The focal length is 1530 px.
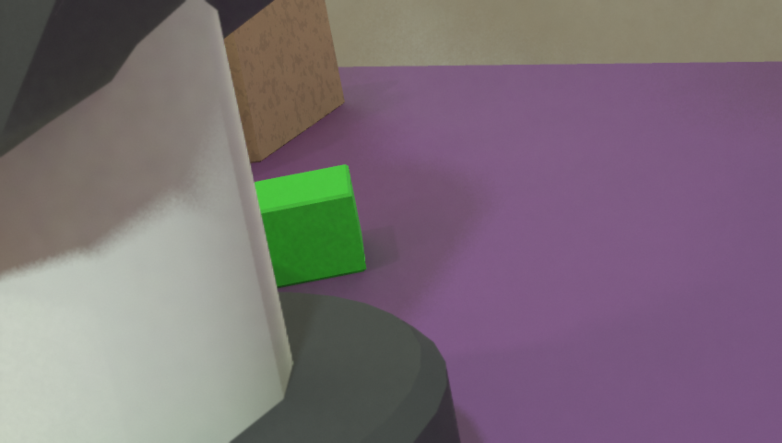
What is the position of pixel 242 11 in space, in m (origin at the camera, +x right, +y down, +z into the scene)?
(-0.028, -0.039, 0.285)

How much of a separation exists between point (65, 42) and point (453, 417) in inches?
4.13

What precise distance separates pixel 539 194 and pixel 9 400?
0.944ft

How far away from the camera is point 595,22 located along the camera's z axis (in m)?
0.962

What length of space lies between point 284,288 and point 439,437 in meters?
0.197

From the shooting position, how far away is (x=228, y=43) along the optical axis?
61.8cm

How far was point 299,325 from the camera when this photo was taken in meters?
0.306

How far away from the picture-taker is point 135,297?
0.241m

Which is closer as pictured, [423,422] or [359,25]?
[423,422]

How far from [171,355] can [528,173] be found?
0.300 m

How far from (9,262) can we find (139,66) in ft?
0.118

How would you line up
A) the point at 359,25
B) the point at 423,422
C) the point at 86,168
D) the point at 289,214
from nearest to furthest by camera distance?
the point at 86,168 → the point at 423,422 → the point at 289,214 → the point at 359,25

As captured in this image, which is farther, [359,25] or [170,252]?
[359,25]

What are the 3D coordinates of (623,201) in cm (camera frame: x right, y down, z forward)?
(7.2, -0.6, 47.6)

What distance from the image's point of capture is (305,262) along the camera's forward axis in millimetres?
452

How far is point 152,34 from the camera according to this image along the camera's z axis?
0.240 m

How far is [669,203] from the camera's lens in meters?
0.464

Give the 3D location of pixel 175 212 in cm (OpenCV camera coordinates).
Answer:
(-3.4, -0.1, 24.4)

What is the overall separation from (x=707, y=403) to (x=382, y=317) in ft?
0.238

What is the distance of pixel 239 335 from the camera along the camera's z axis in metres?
0.258

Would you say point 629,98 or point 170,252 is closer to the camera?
point 170,252

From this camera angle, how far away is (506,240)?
18.07 inches

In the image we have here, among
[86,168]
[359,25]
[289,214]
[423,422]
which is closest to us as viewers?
[86,168]
